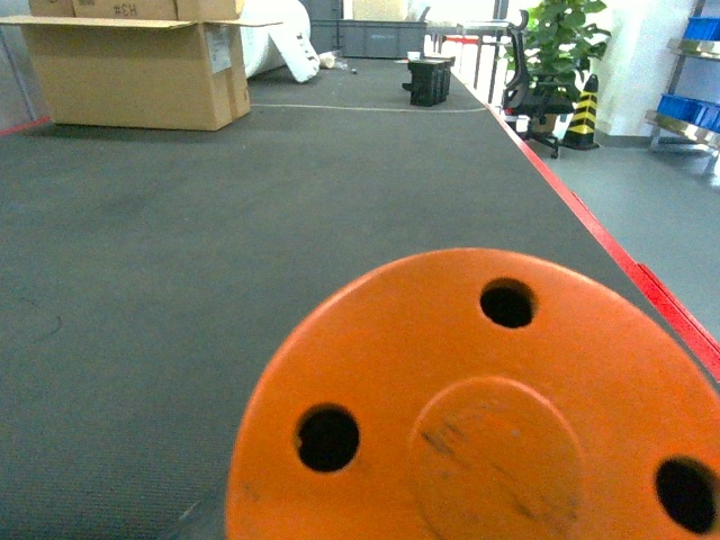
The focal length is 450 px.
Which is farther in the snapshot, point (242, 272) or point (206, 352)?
point (242, 272)

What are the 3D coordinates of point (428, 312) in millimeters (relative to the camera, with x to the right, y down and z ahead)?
(10, 6, 80)

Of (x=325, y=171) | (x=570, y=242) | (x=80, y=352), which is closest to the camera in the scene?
(x=80, y=352)

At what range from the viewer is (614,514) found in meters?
0.065

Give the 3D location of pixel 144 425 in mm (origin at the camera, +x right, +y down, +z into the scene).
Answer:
(-180, 116, 359)

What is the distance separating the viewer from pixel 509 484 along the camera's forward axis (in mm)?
67

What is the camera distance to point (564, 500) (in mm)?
65

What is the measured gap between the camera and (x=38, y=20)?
1027 mm

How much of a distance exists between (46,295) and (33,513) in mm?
289

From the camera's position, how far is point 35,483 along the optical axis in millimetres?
319

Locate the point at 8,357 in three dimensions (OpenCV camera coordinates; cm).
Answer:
(-33.9, 7.2, 42.2)

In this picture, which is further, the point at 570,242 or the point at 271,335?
the point at 570,242

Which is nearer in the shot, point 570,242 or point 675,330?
point 675,330

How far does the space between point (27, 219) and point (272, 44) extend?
4.931 ft

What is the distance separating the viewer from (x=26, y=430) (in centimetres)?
35.4

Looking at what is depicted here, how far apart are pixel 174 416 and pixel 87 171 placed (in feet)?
2.395

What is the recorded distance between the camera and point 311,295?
522 mm

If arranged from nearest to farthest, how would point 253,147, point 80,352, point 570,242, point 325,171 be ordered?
point 80,352 < point 570,242 < point 325,171 < point 253,147

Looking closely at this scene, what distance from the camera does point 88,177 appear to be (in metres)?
0.859

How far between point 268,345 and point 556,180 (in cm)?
69.9

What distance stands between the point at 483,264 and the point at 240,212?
692mm

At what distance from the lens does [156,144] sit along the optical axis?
1.060 meters

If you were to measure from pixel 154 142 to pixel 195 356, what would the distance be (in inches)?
33.17
